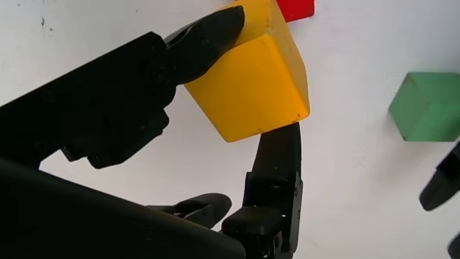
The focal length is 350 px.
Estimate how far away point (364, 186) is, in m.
0.457
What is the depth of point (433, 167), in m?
0.427
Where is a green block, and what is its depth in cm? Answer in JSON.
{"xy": [433, 107], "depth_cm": 28.7}
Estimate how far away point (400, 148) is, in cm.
39.9
